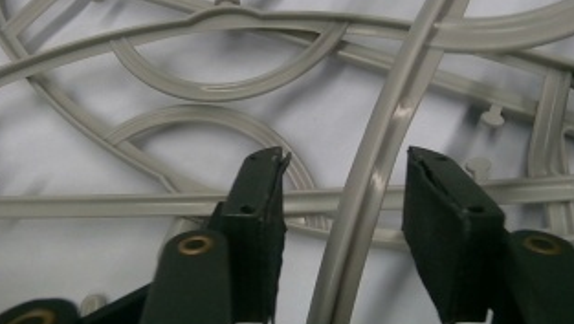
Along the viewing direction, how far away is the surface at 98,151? 217 millimeters
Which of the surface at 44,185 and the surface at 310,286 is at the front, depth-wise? the surface at 310,286
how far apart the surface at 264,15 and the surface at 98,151 114 millimeters
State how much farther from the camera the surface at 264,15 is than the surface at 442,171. 114 millimeters
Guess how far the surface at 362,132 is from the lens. 196 millimeters
